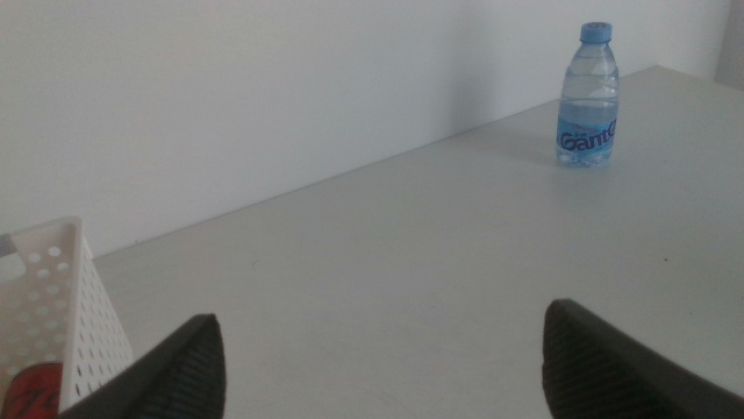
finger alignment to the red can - left: 0.248 metres, then down: 0.193 metres
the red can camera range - 0.377 metres
